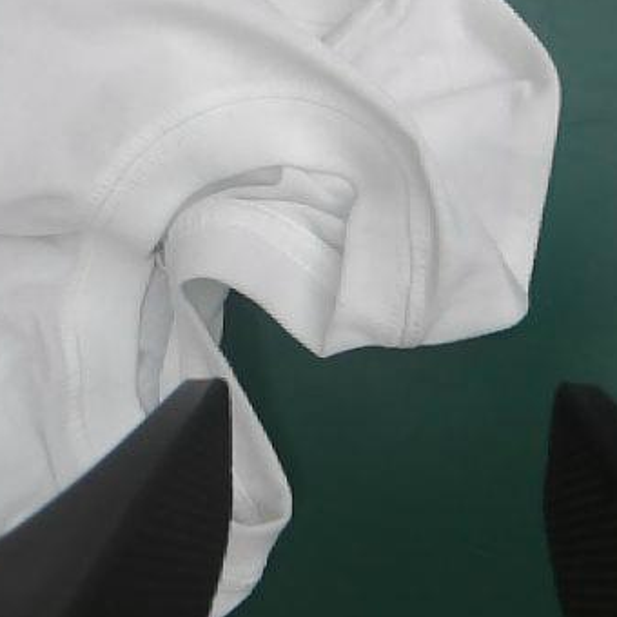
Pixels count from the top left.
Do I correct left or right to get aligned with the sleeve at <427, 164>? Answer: right
